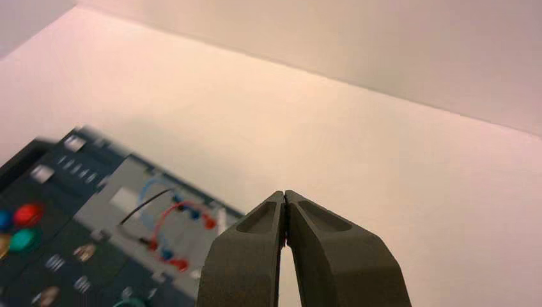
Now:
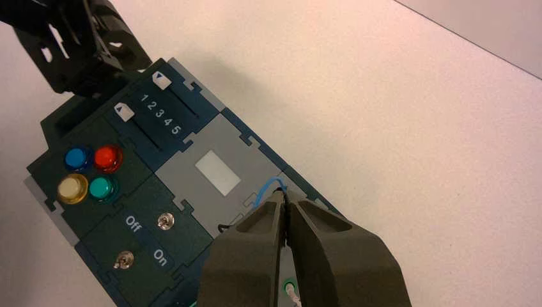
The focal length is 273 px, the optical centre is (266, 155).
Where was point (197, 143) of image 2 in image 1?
[110, 184]
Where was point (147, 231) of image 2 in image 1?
[68, 265]
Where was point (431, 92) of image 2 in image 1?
[303, 113]
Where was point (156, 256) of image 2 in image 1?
[77, 284]
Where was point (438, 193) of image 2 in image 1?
[324, 184]
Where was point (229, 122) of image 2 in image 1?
[135, 163]
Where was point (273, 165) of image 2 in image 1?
[175, 186]
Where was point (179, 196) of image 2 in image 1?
[97, 228]
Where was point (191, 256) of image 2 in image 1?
[110, 275]
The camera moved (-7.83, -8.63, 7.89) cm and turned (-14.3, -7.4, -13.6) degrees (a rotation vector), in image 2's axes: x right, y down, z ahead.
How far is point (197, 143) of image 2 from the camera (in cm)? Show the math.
In image 1: (110, 184)
Lens distortion: small
Without the rotation = (110, 184) rotated by (14.3, 7.4, 13.6) degrees = (157, 84)
Disparity in y = 84 - 143 = -59 px
Pixels from centre = 84 - 155 = -71 px
Depth = (focal length * move down - pixels from centre * move ahead) / disparity = (273 * (-8.63) - (-71) * 7.89) / (-59) = (-2355.99 - (-560.19)) / (-59) = -1795.8 / (-59) = 30.4 cm
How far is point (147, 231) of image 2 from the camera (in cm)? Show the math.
In image 1: (68, 265)
Lens distortion: small
Without the rotation = (68, 265) rotated by (14.3, 7.4, 13.6) degrees = (114, 148)
Disparity in y = 148 - 231 = -83 px
Pixels from centre = 148 - 155 = -7 px
Depth = (focal length * move down - pixels from centre * move ahead) / disparity = (273 * (-8.63) - (-7) * 7.89) / (-83) = (-2355.99 - (-55.23)) / (-83) = -2300.76 / (-83) = 27.7 cm
